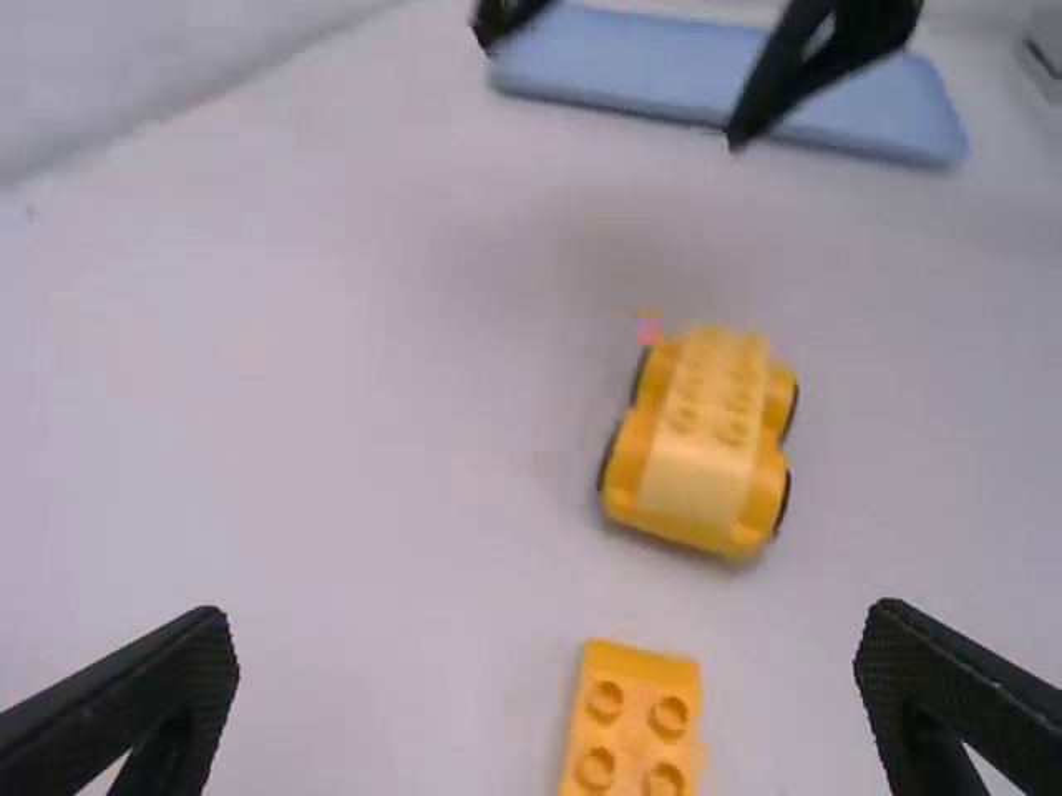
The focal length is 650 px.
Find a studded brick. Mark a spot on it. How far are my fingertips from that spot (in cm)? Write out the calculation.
Where the fingertips would meet: pixel (548, 639), depth ≈ 9.5 cm
Studded brick: pixel (629, 727), depth ≈ 16.5 cm
Ahead = object depth - fingertip depth = 16.5 - 9.5 = 7.0 cm
Right of the fingertips ≈ 2.1 cm
Down from the fingertips ≈ 4.8 cm
Distance = √(ahead² + right² + down²) = √(7.0² + 2.1² + 4.8²) = 8.7 cm
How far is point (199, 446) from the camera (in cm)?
24.5
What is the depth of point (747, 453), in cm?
20.3
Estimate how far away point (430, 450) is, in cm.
25.1
